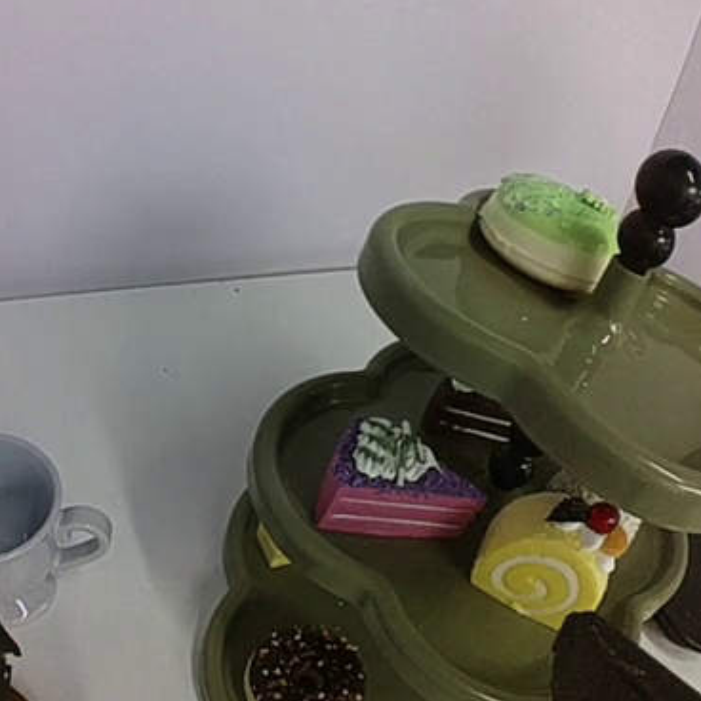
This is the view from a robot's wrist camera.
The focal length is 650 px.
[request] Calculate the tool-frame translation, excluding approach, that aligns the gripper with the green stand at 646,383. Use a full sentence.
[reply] The alignment correction needed for the green stand at 646,383 in the tool frame is 137 millimetres to the right and 26 millimetres down.
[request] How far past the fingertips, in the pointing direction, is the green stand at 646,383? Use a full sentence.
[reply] The axial distance from the jaws to the green stand at 646,383 is 128 millimetres.
